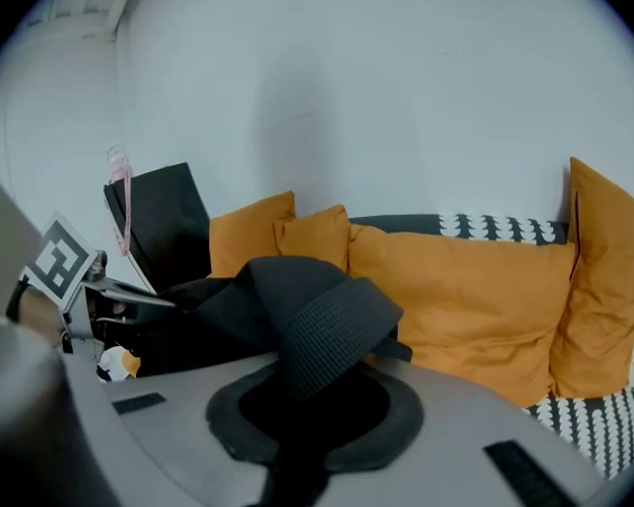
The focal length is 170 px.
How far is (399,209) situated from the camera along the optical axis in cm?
39.0

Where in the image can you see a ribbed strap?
(329, 328)

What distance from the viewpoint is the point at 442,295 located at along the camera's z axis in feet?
0.788

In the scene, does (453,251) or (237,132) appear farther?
(237,132)

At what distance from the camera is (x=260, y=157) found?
0.486m

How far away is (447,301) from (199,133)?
0.942 m

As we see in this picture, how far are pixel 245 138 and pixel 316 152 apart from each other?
0.847 ft

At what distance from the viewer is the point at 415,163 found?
32.3 cm

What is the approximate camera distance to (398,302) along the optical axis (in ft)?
0.923

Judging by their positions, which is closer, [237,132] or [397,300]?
[397,300]

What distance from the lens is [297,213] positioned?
1.745 feet

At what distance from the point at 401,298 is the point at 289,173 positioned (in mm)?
438

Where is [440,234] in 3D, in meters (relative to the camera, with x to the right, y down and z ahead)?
(0.264, -0.043, 0.316)

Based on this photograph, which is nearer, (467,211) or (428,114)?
(428,114)

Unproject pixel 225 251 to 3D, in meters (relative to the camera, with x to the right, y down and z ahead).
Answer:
(-0.281, -0.008, 0.489)

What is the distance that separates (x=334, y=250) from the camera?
1.181 ft

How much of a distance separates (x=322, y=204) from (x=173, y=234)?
0.655 meters

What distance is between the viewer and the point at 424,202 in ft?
1.164
